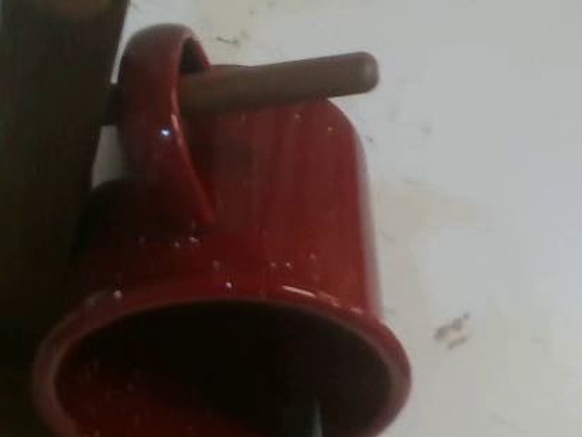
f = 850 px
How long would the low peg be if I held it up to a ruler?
4.7 cm
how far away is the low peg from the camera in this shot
19.6 cm
